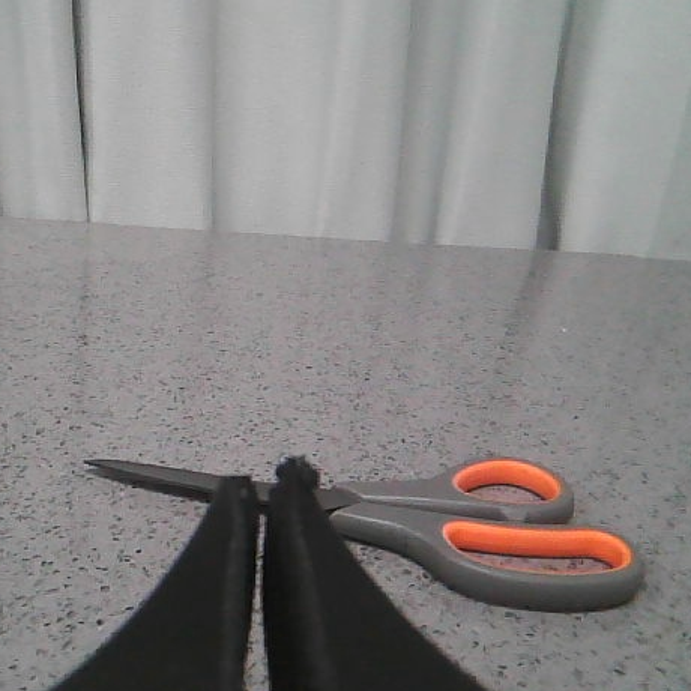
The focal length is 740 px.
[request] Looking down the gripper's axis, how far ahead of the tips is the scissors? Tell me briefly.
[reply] The scissors lies ahead of the gripper tips, along the gripper axis, by 4.9 inches.
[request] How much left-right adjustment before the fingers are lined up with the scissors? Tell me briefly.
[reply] Laterally, the scissors lies away from the gripper tips by 2.3 inches to the right.
